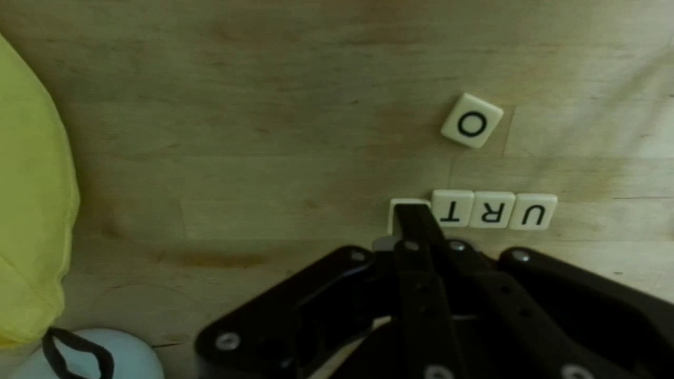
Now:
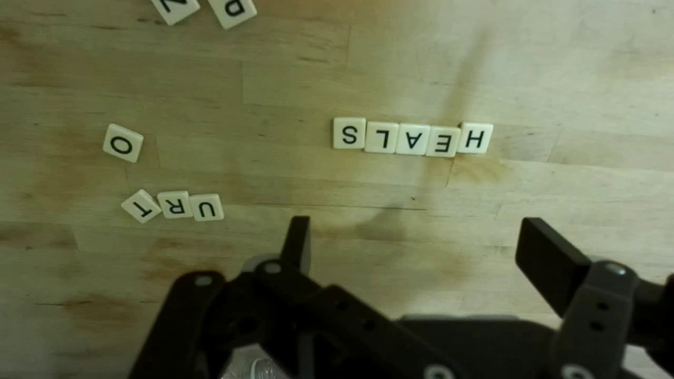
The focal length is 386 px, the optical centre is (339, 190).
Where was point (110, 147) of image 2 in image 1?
[455, 128]
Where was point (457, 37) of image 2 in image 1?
out of view
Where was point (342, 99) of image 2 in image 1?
out of view
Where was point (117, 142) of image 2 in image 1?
[468, 120]
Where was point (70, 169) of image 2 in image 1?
[379, 163]
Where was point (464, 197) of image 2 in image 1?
out of view
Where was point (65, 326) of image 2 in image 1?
hidden
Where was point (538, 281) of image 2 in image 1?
on the gripper
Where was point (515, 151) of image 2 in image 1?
out of view
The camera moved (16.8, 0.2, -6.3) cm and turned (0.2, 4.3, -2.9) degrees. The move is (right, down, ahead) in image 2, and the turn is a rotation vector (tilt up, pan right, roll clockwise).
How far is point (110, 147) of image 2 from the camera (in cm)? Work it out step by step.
In image 1: (455, 128)
Lens distortion: small
Without the rotation = (455, 128) rotated by (-0.2, -4.3, 2.9) degrees = (427, 136)
Disparity in x = 427 - 110 = 317 px
Pixels from centre = 427 - 339 = 88 px
Depth = (focal length * move right - pixels from centre * move ahead) / disparity = (386 * 16.8 - 88 * (-6.3)) / 317 = (6484.8 - (-554.4)) / 317 = 7039.2 / 317 = 22.2 cm
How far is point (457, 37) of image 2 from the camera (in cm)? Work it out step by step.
In image 1: out of view, so can't triangulate
Depth by eye ~ 20.3 cm
